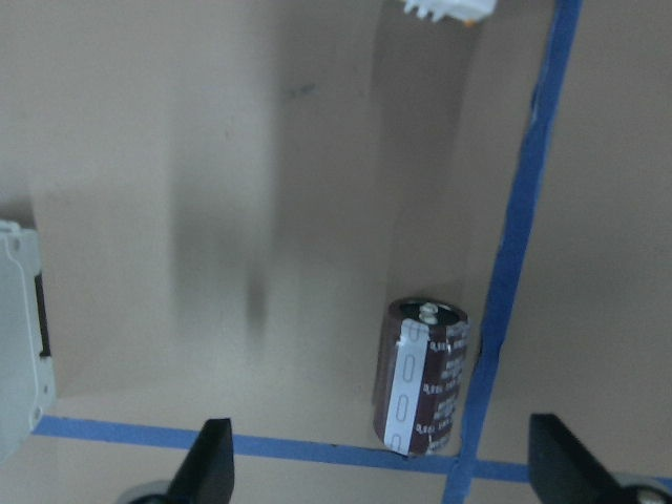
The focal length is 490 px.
farther from camera: the point at [360, 475] than the point at [490, 229]? (Y/N)
Y
Could you estimate how far the point at [406, 152] is from the camera? No need to be exact. Spell it out.
One hundred seventy-two millimetres
Estimate how far from the lens the point at [539, 253] is. No need to be exact. Spell it out.
One hundred eighty-five millimetres
